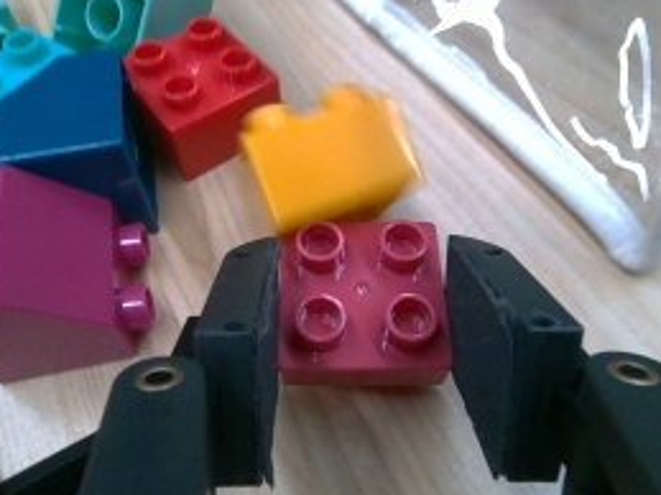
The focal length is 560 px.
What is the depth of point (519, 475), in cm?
7.3
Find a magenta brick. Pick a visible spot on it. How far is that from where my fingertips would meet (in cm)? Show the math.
Where the fingertips would meet: pixel (361, 275), depth ~ 11.2 cm
Magenta brick: pixel (14, 274), depth ~ 9.7 cm
Forward = object depth - fingertip depth = 9.7 - 11.2 = -1.5 cm
Right of the fingertips ~ -6.2 cm
Down from the fingertips ~ -0.1 cm
Straight-line distance = sqrt(forward**2 + right**2 + down**2) = sqrt((-1.5)**2 + (-6.2)**2 + (-0.1)**2) = 6.4 cm
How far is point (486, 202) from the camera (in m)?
0.141
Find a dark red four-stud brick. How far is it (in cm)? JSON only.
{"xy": [366, 287], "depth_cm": 9.3}
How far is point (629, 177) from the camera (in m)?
0.145
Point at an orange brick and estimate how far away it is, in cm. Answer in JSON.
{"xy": [327, 156], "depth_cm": 11.8}
